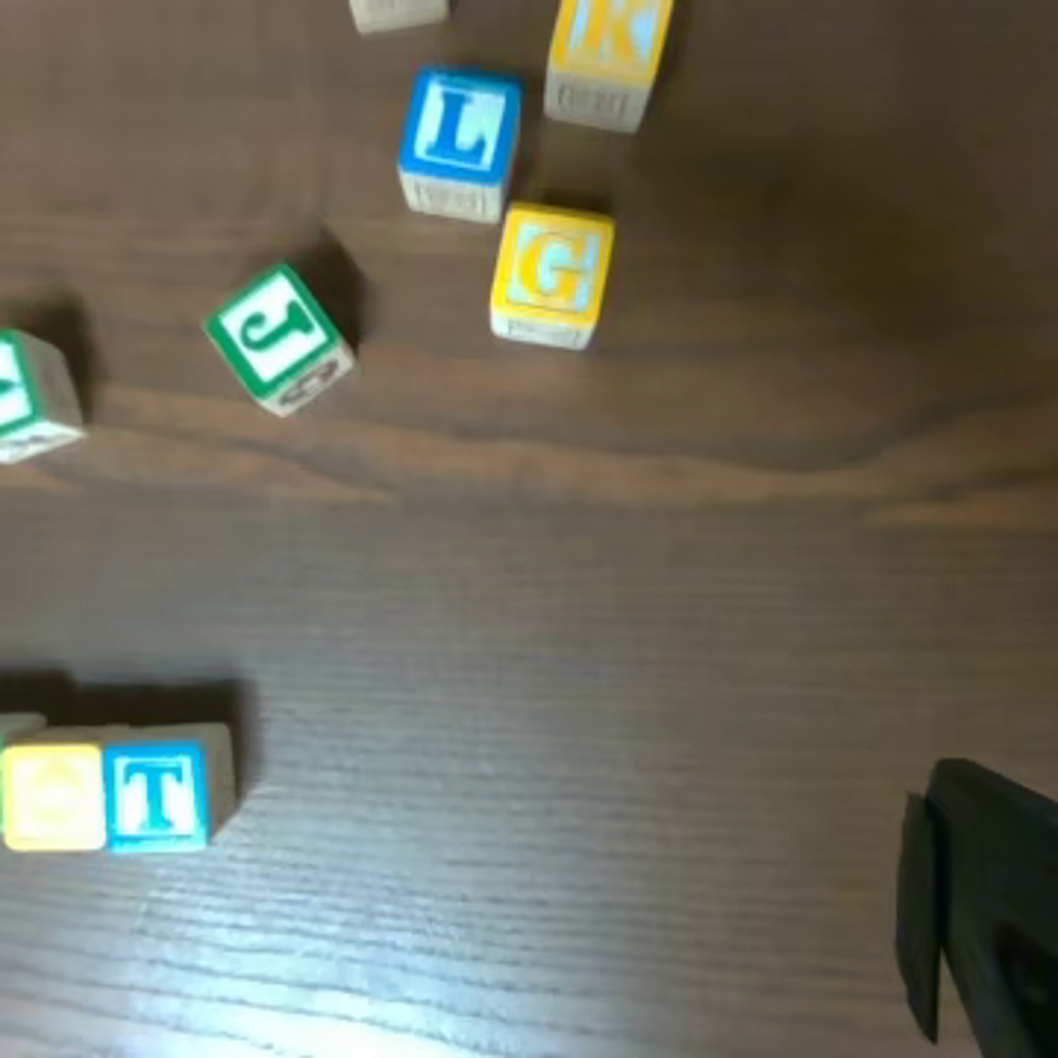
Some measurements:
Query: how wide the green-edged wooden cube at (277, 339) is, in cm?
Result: Approximately 3 cm.
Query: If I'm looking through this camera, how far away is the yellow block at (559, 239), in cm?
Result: Roughly 26 cm from the viewpoint.
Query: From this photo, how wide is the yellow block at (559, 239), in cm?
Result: Around 3 cm across.
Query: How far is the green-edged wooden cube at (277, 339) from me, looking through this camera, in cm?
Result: About 27 cm.
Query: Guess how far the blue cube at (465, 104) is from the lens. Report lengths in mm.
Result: 268 mm from the camera.
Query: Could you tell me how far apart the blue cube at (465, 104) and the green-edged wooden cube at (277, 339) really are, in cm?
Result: Estimated: 8 cm.
